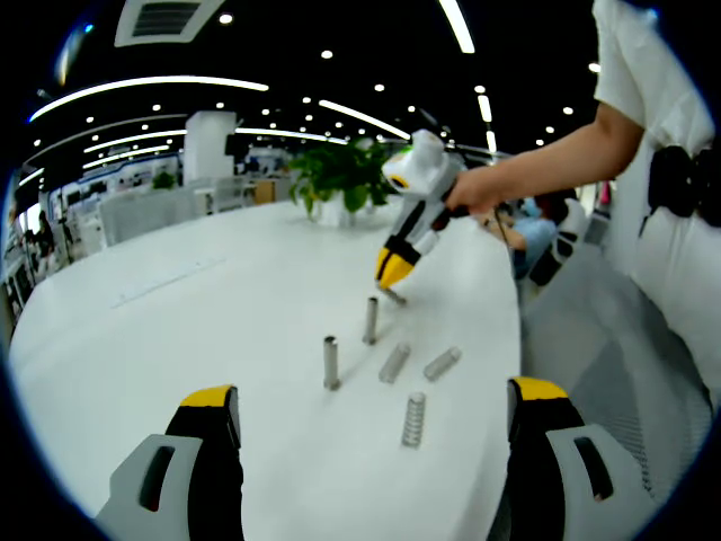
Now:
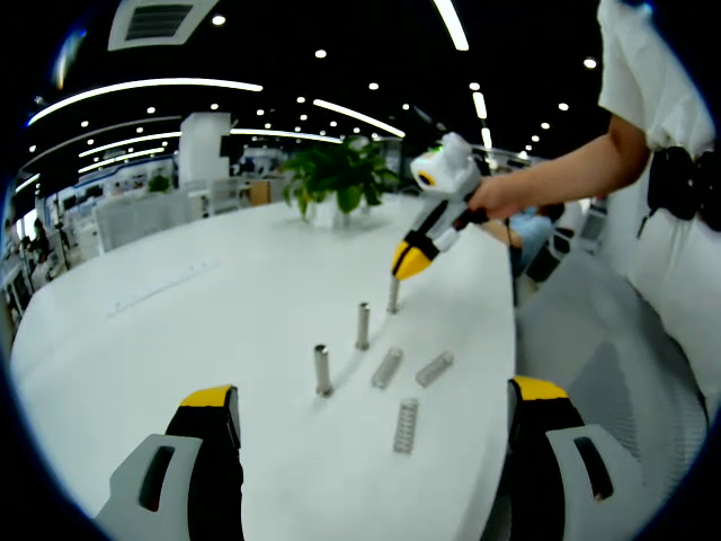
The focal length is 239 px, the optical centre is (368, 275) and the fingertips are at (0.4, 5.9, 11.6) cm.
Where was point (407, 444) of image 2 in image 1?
[416, 438]
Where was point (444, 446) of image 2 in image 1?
[452, 441]
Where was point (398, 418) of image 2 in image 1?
[406, 412]
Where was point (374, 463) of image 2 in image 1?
[381, 458]
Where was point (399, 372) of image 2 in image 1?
[407, 367]
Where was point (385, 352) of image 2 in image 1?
[393, 347]
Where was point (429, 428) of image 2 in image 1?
[437, 423]
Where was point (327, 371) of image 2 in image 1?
[335, 364]
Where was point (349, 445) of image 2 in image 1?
[357, 439]
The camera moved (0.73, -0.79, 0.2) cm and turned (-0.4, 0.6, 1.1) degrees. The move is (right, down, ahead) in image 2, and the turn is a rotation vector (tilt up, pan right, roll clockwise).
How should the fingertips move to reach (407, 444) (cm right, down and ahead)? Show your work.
In image 1: (416, 438)
Lens distortion: too large to triangulate
Estimated depth ≈ 16.2 cm
Right of the camera ≈ 3.3 cm
Down from the camera ≈ 14.2 cm
Offset = (right, down, depth) − fingertips = (3.3, 14.2, 16.2) − (0.4, 5.9, 11.6) = (2.9, 8.3, 4.6) cm
Between the fingers? no
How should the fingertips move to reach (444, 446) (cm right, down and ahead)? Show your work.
In image 1: (452, 441)
Lens distortion: too large to triangulate
Estimated depth ≈ 15.8 cm
Right of the camera ≈ 6.5 cm
Down from the camera ≈ 14.6 cm
Offset = (right, down, depth) − fingertips = (6.5, 14.6, 15.8) − (0.4, 5.9, 11.6) = (6.1, 8.7, 4.2) cm
Between the fingers? no
